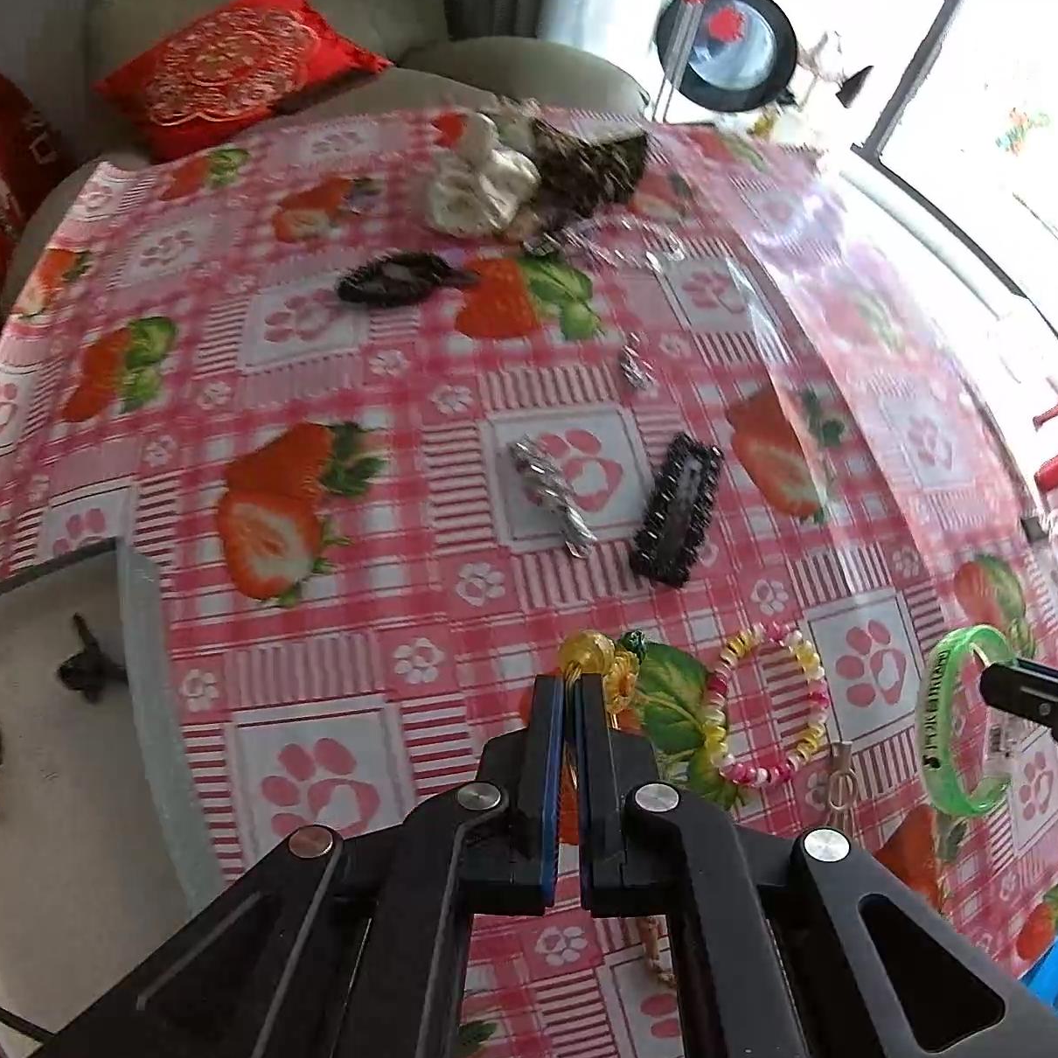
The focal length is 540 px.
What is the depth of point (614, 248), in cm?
31.8
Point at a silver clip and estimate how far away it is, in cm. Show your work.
Position in the image: (547, 488)
Edge pixels: (519, 440), (586, 555)
Span in pixels = √((586 − 519)² + (555 − 440)²) = 133 px
Real span ≈ 6.1 cm
Depth = focal length × real span ÷ span in pixels = 540 × 6.1 ÷ 133 = 24.8 cm
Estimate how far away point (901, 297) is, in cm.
37.3
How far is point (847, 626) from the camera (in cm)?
23.9
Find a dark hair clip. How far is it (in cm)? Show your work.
Position in the image: (669, 539)
Edge pixels: (649, 500), (709, 521)
Span in pixels = √((709 − 649)² + (521 − 500)²) = 64 px
Real span ≈ 2.9 cm
Depth = focal length × real span ÷ span in pixels = 540 × 2.9 ÷ 64 = 24.5 cm
